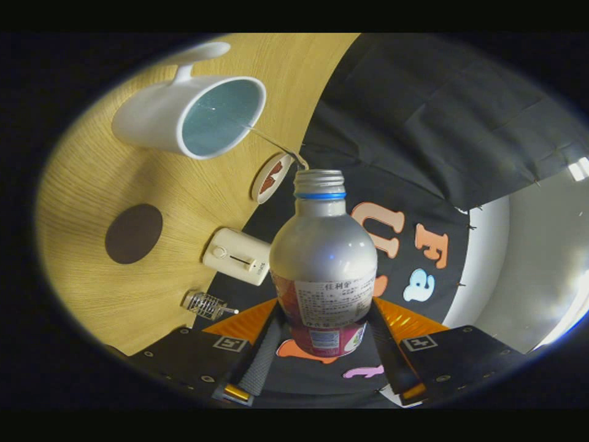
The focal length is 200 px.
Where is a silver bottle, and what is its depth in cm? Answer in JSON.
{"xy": [322, 253], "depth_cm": 9.6}
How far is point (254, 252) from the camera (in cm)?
48.4
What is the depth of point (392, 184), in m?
1.009
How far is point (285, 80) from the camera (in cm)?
28.5
